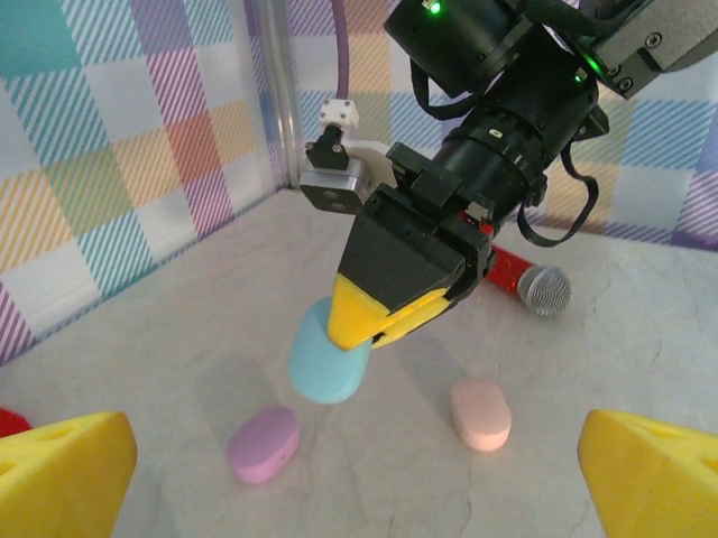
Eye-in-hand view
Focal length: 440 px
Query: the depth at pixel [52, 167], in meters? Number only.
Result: 0.48
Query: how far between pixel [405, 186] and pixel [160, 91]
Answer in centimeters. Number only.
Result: 50
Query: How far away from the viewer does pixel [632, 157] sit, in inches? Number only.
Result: 24
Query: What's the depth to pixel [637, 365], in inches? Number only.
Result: 16
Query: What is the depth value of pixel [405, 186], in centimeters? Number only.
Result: 24
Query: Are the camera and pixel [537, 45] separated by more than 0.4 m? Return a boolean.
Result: false
